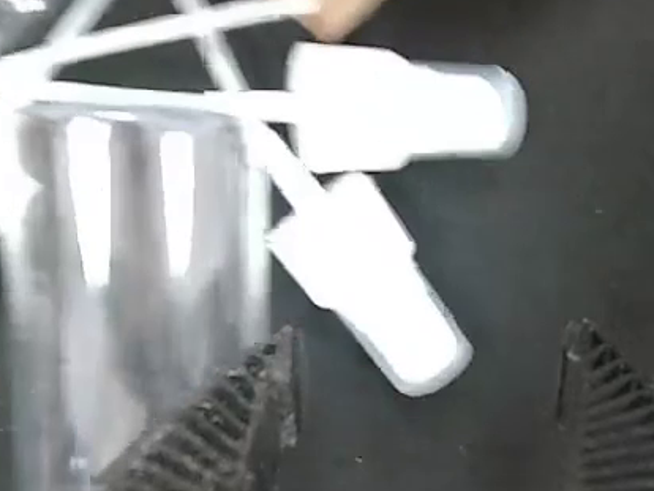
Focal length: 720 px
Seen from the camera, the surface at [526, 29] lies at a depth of 16.3 centimetres.
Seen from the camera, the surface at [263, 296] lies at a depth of 15.6 centimetres.
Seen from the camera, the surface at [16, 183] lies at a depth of 14.3 centimetres.
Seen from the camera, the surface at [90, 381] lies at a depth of 14.8 centimetres.
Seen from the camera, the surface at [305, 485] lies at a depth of 16.6 centimetres.
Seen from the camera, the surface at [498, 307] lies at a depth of 16.9 centimetres.
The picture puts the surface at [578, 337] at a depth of 12.3 centimetres.
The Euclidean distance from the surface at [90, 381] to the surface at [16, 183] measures 4.1 centimetres.
